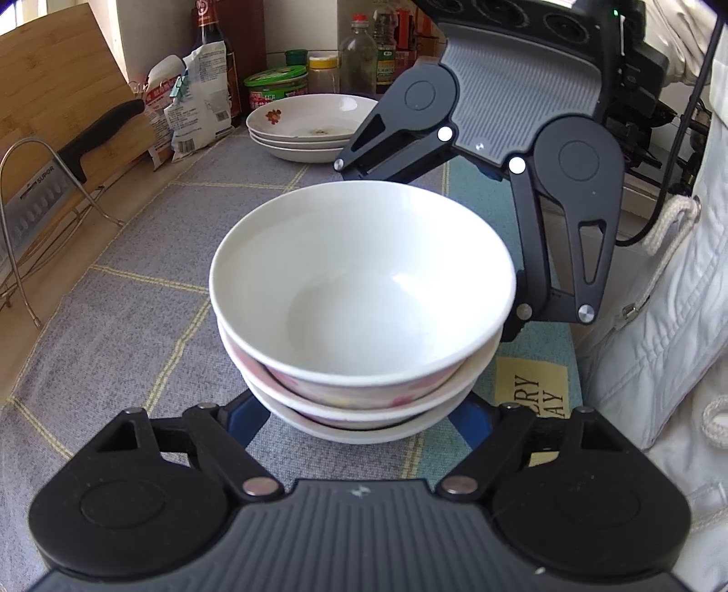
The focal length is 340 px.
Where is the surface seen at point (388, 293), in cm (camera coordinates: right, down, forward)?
(1.3, -0.6, 15.8)

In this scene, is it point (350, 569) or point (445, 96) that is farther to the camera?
point (445, 96)

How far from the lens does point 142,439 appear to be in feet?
0.229

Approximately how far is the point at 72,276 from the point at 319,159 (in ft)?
0.956

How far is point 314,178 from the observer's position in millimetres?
343

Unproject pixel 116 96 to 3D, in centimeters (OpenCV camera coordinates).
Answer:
(-28.8, -24.8, 26.3)

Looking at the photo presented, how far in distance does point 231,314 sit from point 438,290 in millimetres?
88

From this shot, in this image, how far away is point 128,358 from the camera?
0.193 metres

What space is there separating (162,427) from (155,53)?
58.0cm

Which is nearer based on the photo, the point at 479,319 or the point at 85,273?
the point at 479,319

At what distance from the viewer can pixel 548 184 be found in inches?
4.66

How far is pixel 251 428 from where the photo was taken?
0.376ft

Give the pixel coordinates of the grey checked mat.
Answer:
(136, 283)

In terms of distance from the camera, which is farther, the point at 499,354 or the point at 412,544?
the point at 499,354

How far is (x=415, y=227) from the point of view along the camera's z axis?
0.151 meters

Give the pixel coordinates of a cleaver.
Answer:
(49, 181)

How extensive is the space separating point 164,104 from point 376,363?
1.568ft

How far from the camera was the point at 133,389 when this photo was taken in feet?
0.587

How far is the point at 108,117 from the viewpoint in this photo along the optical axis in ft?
0.800
